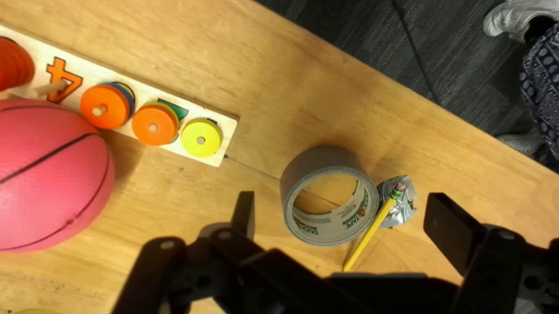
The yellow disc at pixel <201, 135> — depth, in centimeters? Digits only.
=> 29.3
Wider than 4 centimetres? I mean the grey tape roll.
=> Yes
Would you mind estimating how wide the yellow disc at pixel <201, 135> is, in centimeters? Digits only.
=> 3.6
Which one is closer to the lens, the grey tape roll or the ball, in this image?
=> ball
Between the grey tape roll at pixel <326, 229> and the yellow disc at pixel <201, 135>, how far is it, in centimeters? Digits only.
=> 16.3
